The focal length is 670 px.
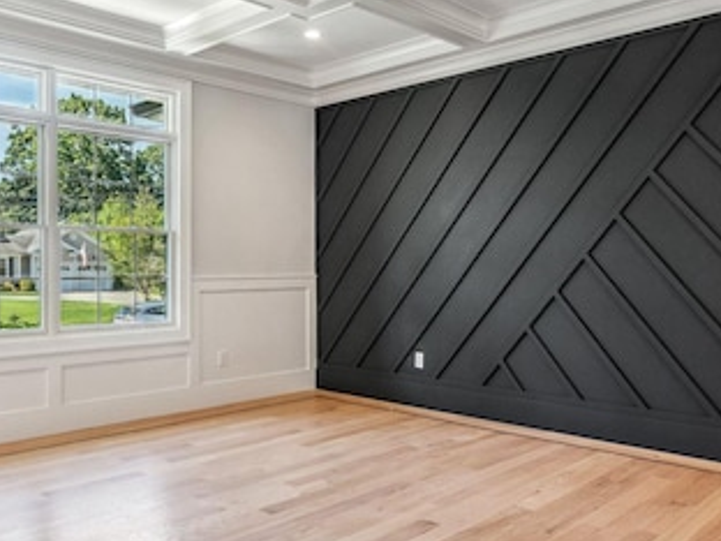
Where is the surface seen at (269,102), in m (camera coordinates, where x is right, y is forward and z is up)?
(-0.76, 5.60, 1.39)

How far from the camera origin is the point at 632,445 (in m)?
4.03

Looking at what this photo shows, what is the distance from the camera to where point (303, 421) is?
4.75m

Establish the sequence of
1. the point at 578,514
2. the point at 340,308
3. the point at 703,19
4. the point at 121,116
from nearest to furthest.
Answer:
the point at 578,514 → the point at 703,19 → the point at 121,116 → the point at 340,308

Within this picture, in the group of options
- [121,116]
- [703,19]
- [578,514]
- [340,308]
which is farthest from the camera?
[340,308]

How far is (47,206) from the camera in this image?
14.3 ft

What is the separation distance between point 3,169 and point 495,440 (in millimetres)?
3527

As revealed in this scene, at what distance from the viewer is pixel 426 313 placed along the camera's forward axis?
5117 mm

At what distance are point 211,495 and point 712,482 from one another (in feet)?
8.24

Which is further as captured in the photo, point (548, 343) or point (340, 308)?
point (340, 308)

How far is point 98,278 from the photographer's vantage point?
15.3 ft

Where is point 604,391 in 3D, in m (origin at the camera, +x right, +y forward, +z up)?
(1.49, 4.17, -0.74)

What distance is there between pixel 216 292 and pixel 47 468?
6.26 ft

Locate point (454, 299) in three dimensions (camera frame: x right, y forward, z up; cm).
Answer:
(68, 494, -21)

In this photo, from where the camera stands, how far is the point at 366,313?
555 cm

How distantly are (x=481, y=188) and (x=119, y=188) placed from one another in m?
2.58

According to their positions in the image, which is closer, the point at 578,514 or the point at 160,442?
the point at 578,514

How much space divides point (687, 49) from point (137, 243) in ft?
12.4

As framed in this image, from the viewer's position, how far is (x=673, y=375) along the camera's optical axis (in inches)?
153

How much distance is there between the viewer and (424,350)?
5.13 meters

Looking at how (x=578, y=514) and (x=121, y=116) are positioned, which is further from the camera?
(x=121, y=116)

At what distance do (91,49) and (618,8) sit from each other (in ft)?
10.8

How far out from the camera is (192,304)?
16.6 feet
